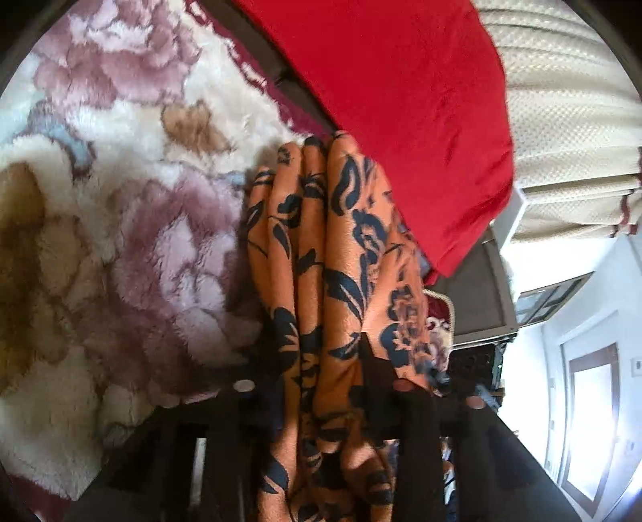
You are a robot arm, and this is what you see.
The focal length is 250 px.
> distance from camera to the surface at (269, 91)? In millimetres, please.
About 198mm
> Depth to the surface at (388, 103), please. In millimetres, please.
About 299mm
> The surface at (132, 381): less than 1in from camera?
Nope
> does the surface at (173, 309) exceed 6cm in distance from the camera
Yep
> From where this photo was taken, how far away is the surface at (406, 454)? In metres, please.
About 0.051m
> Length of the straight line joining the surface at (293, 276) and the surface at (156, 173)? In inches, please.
About 3.3in
